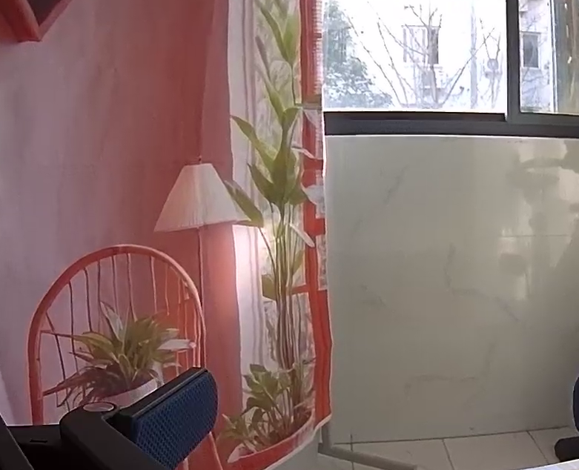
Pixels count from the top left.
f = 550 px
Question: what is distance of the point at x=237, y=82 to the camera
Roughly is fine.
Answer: About 115 centimeters from the camera.

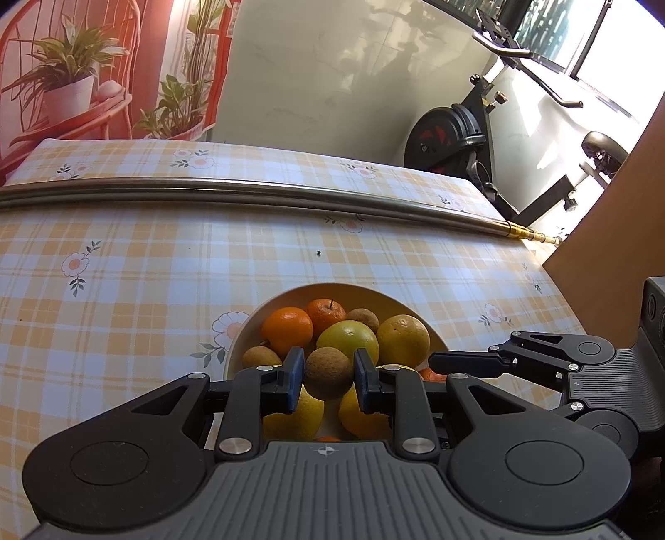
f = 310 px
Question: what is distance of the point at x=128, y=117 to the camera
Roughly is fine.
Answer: About 63 centimeters from the camera.

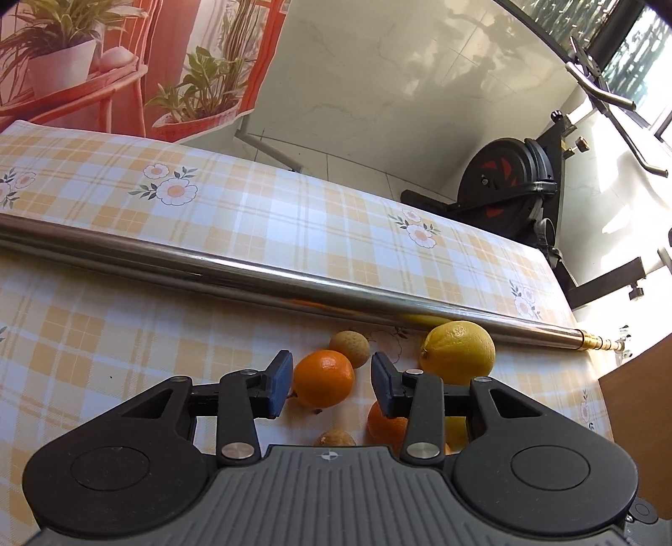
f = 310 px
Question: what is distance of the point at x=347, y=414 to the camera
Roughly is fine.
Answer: About 20 centimeters from the camera.

